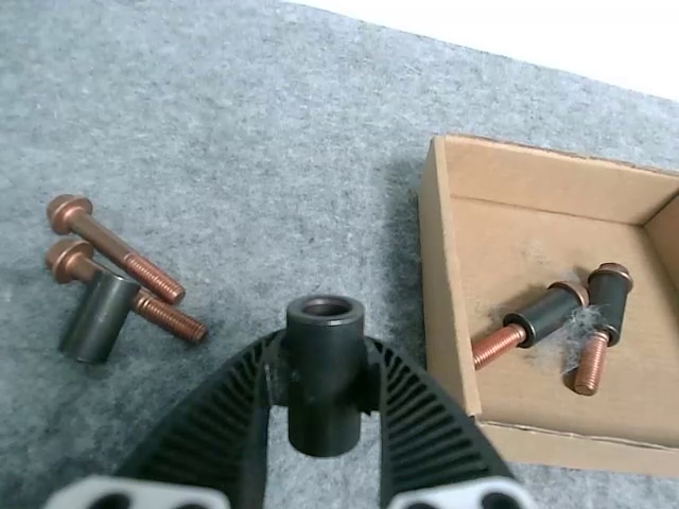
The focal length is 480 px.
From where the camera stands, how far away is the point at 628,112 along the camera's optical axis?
38.5 centimetres

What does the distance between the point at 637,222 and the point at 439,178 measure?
145 mm

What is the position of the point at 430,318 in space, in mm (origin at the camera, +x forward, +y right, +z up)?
(213, 35, -28)

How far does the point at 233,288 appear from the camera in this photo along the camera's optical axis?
216mm

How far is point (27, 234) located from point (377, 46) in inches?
11.03

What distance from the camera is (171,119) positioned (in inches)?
11.06

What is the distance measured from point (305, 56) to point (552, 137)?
0.615 ft

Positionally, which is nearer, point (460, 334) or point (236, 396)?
point (236, 396)

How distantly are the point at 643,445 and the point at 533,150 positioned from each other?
0.495 ft

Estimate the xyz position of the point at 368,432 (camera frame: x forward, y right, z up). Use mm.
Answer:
(186, 7, -69)

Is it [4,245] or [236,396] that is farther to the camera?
[4,245]

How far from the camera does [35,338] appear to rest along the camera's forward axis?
18.7 cm

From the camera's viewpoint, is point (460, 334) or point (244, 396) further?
point (460, 334)

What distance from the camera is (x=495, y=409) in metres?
0.200

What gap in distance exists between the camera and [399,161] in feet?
0.966

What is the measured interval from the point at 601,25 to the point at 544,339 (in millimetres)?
294

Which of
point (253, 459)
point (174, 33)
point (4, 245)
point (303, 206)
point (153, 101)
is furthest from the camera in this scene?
point (174, 33)

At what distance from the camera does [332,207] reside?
0.851 feet

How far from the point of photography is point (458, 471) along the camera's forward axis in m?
0.079

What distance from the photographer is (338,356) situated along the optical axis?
0.111 m

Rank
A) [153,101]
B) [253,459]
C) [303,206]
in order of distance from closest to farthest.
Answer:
[253,459] < [303,206] < [153,101]

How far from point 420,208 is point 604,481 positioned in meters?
0.149

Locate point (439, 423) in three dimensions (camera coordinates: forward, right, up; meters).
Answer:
(0.091, 0.017, -0.032)
